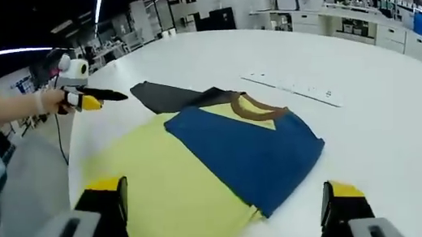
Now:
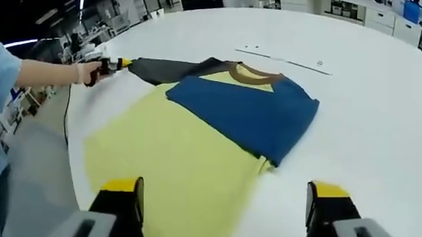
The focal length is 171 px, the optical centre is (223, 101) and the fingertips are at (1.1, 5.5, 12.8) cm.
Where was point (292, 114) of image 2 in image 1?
[293, 156]
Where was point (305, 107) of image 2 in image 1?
[308, 148]
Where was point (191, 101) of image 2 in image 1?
[188, 136]
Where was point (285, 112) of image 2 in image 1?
[285, 153]
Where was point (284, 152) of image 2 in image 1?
[278, 201]
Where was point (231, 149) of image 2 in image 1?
[223, 193]
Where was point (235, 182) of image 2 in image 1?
[223, 228]
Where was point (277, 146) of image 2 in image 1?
[272, 194]
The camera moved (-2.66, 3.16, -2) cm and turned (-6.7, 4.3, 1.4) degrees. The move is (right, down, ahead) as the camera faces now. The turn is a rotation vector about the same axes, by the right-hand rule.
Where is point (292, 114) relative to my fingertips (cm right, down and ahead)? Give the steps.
In image 1: (293, 156)
Lens distortion: too large to triangulate
Depth by eye ≈ 27.2 cm
Right of the camera ≈ 11.7 cm
Down from the camera ≈ 2.2 cm
From the fingertips = (right, down, depth) - fingertips = (11.7, 2.2, 27.2) - (1.1, 5.5, 12.8) = (10.6, -3.3, 14.4) cm
Between the fingers? no
